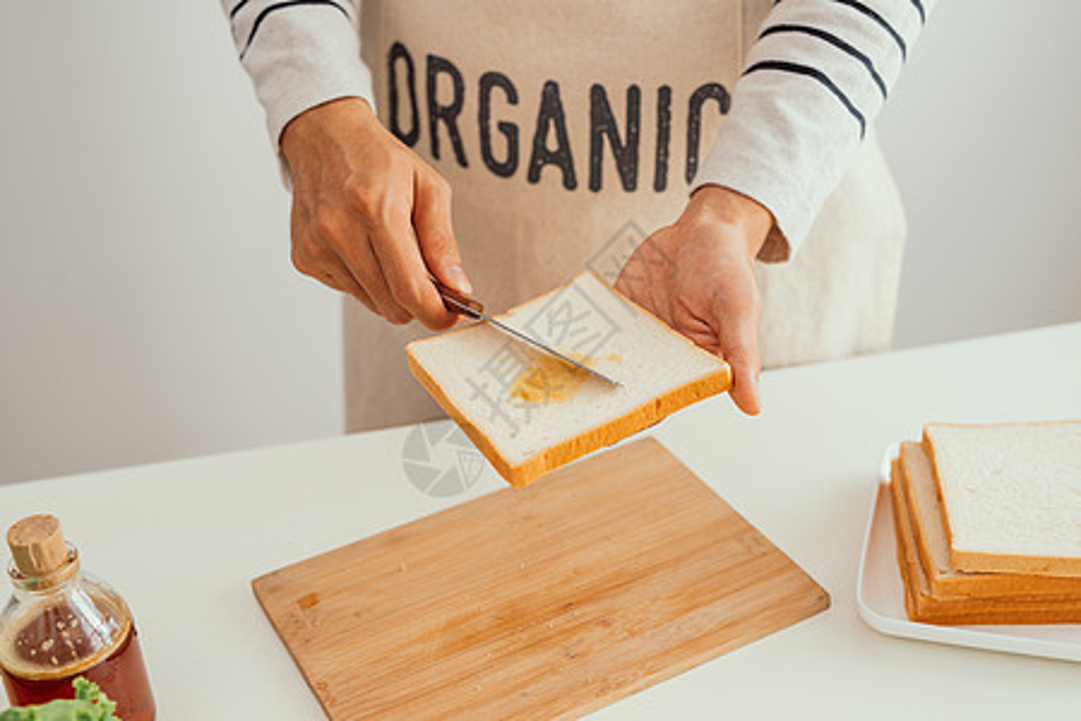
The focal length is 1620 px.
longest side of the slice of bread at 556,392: 12.5 cm
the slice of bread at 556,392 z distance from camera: 69.2 cm
